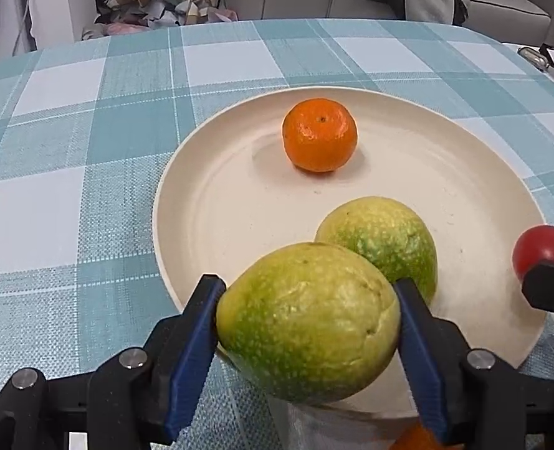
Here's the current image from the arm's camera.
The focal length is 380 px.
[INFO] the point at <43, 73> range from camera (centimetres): 28
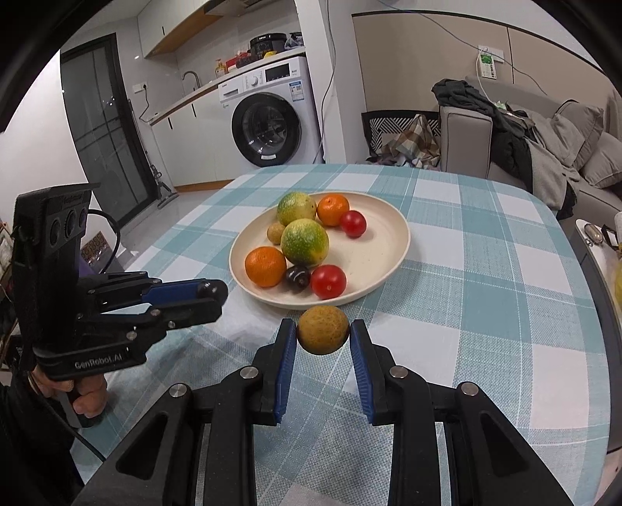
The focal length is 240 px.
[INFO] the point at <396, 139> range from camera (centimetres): 134
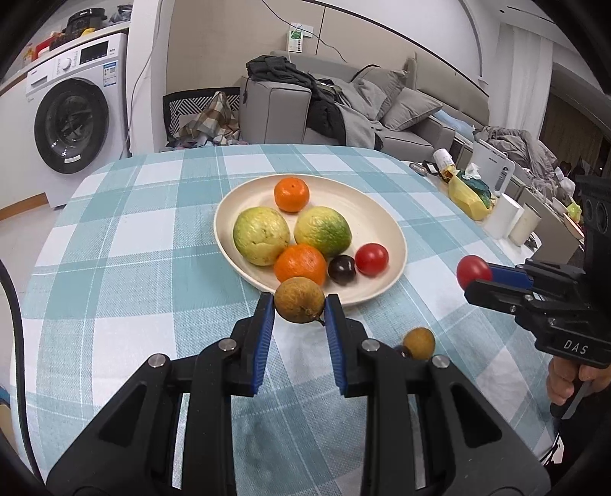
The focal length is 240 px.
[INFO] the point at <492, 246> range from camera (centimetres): 32
